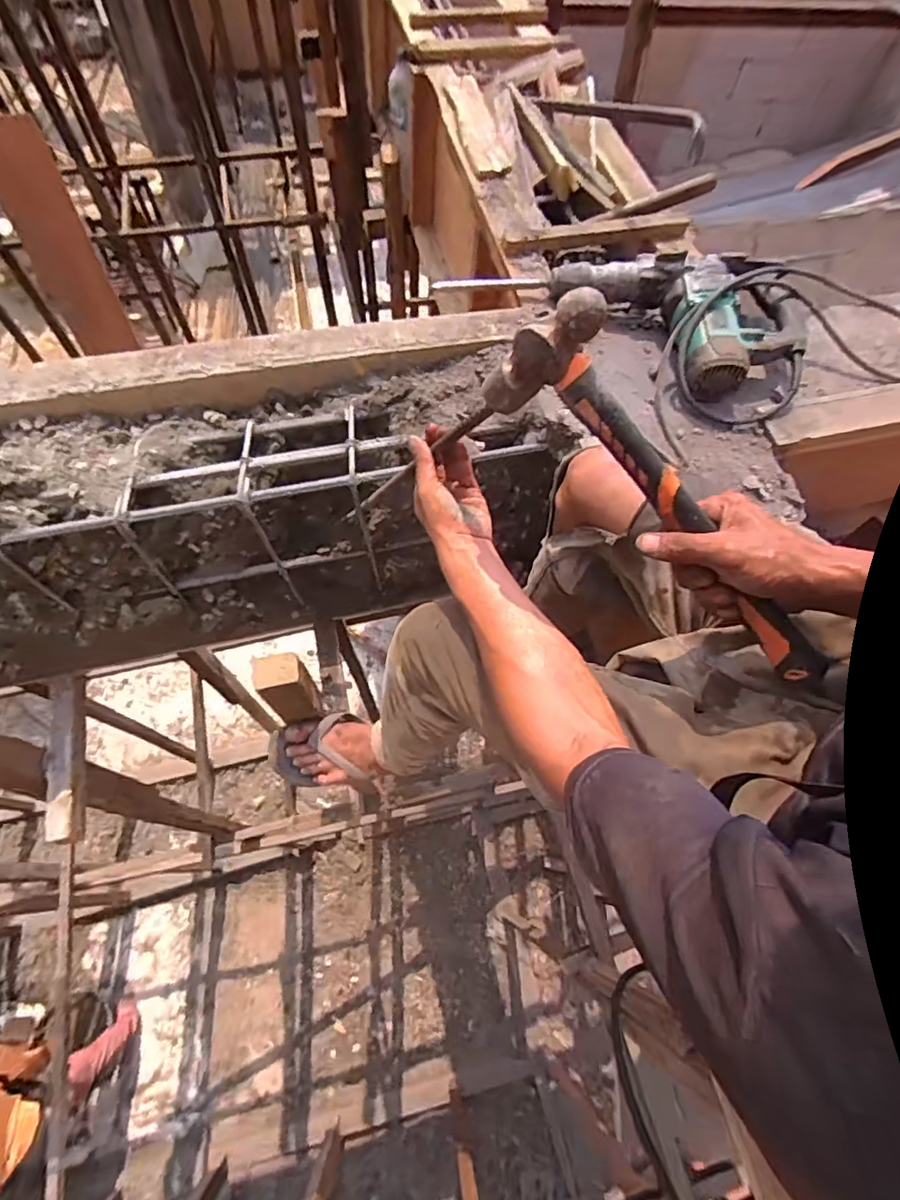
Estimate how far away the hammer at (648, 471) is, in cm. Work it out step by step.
Edge pixels: (566, 291), (808, 682)
Actual span parallel to the image plane: about 36.1 cm
Span in the image = sqrt((808 - 566)^2 + (682 - 291)^2) = 460 px
Focal length: about 550 px
Distance from the camera = focal length * actual span / span in the image = 550 * 36.1 / 460 = 43.2 cm
